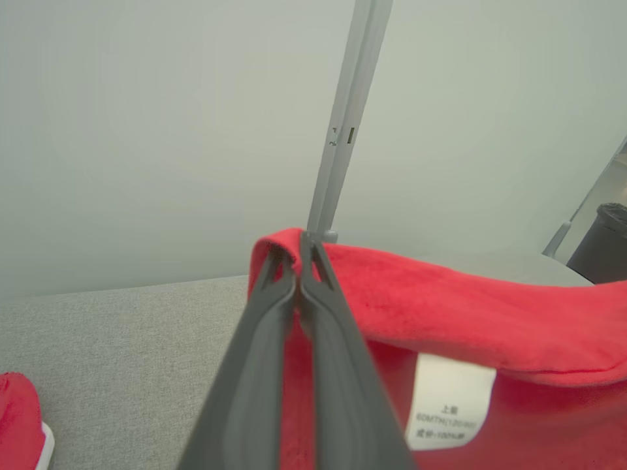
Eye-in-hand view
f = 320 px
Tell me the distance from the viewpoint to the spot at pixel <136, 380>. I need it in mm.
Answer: 285 millimetres
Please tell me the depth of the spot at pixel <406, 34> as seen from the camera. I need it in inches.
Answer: 23.9 inches
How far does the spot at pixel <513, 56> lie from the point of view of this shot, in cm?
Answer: 72.7 centimetres
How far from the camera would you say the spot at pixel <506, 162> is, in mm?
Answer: 919 millimetres
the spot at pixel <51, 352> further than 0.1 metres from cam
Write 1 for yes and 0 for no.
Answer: 1
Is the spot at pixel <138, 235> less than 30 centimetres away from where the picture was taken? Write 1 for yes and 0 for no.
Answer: 0
